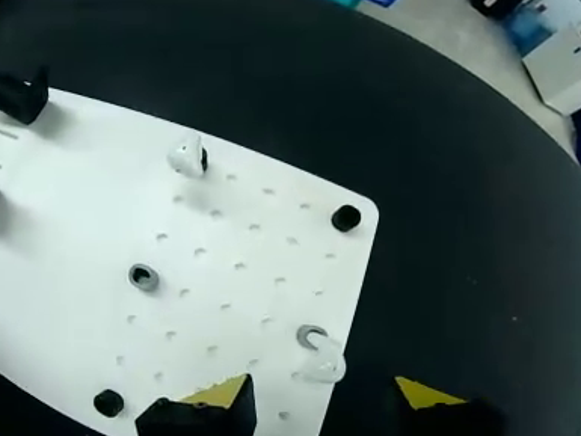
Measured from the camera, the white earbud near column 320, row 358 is 14.0 cm away.
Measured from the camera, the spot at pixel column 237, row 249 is 14.7 cm away.
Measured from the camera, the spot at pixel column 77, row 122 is 14.8 cm away.
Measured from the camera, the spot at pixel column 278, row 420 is 12.6 cm away.
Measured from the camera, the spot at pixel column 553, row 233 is 22.4 cm away.
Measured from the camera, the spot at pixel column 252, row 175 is 16.0 cm away.
